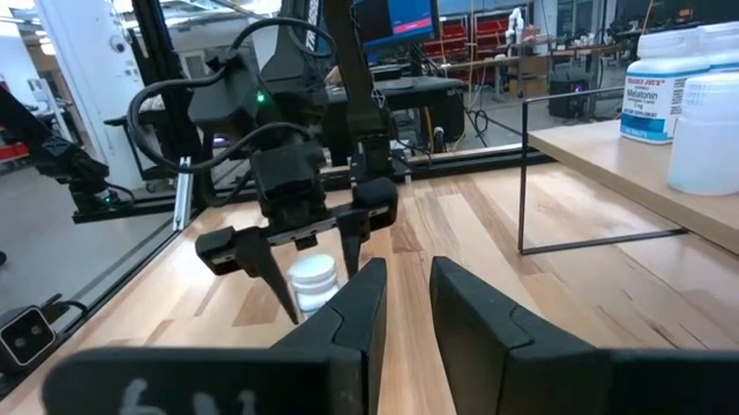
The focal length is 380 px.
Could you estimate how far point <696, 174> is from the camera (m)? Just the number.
0.208

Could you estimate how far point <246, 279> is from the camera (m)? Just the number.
0.474

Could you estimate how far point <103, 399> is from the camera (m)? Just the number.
0.036

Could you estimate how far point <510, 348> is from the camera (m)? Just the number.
0.062

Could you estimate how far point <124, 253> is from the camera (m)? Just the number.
0.622

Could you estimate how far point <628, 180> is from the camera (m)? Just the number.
0.243

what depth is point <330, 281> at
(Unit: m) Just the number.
0.321

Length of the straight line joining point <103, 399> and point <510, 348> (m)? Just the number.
0.055

